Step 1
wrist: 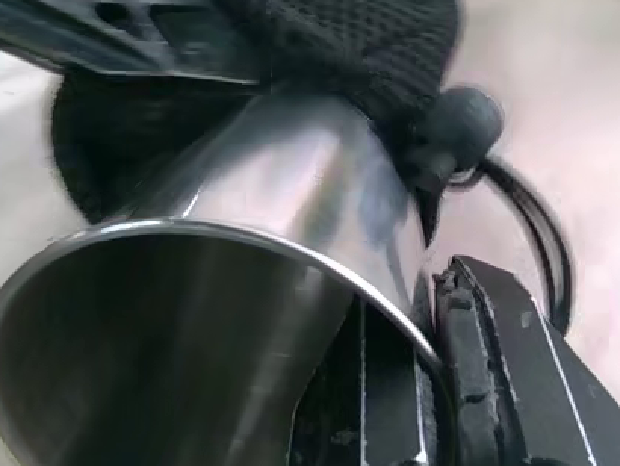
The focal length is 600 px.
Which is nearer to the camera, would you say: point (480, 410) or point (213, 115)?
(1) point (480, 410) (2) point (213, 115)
1

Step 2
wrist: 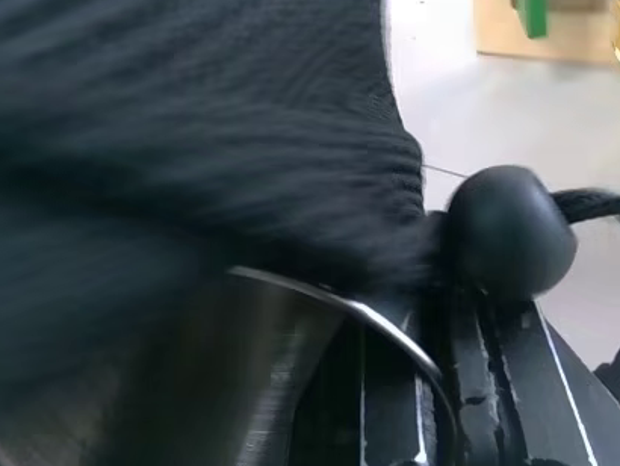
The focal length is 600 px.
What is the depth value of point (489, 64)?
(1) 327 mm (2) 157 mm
1

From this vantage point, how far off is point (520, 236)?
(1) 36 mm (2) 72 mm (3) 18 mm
2

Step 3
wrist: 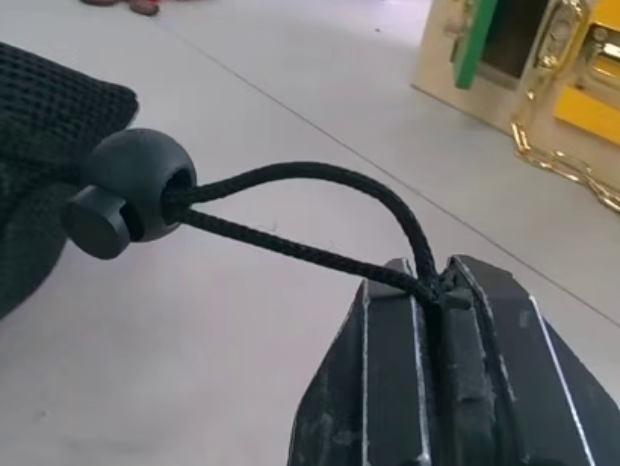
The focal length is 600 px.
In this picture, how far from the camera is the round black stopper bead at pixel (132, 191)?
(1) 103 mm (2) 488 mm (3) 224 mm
1

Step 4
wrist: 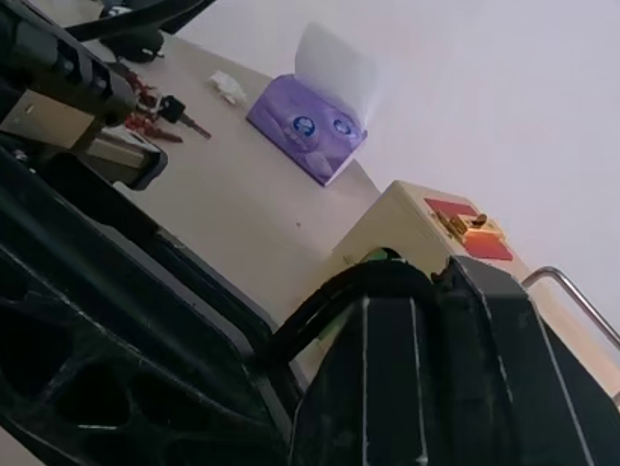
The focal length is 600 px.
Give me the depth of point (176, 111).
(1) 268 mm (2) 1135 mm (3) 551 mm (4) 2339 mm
3

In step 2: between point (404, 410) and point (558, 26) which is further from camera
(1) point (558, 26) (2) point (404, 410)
1

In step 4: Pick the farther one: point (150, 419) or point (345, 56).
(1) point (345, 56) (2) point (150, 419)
1

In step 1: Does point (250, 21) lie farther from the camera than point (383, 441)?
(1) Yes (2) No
1

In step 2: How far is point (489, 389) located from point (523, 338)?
8 mm.

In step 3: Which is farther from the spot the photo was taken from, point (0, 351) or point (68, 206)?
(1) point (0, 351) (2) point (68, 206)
1

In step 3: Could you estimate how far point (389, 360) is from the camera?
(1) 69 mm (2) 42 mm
1

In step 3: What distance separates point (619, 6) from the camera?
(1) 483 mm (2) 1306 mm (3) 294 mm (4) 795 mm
3

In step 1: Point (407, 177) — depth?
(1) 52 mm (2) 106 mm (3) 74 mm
2

